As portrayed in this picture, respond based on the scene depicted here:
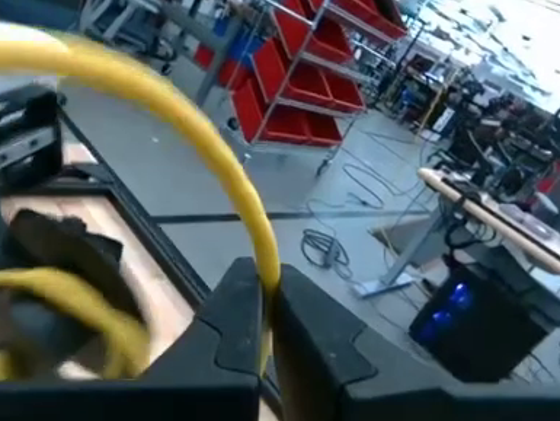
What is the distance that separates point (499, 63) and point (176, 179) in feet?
11.177

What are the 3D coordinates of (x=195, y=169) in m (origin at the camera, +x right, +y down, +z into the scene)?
(-0.556, -0.265, 3.021)

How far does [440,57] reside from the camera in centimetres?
483.1

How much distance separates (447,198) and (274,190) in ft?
4.369

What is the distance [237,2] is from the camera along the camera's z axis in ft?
10.743

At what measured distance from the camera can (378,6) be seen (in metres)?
3.313

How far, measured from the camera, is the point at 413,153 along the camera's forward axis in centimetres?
540.2

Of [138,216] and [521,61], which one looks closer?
[138,216]

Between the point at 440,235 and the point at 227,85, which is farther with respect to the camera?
the point at 227,85

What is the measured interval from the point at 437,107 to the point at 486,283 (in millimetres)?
2965

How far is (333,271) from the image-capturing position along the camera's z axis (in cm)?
274.9

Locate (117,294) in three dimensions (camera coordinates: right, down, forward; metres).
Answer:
(-0.053, 0.027, 0.147)

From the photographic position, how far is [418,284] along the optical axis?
316.7cm

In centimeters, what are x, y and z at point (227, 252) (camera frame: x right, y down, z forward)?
(-27.4, 21.4, 239.3)

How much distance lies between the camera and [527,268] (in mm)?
2403

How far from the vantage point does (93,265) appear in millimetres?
147

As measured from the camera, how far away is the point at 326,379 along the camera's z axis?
0.219ft

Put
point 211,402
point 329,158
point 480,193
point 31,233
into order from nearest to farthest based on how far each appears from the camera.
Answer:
point 211,402
point 31,233
point 480,193
point 329,158

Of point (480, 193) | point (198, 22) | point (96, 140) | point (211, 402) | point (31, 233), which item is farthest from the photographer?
point (198, 22)

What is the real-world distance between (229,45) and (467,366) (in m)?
2.531

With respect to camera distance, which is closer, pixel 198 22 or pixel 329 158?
pixel 198 22

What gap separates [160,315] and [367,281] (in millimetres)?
2343

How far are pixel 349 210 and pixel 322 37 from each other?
52.53 inches
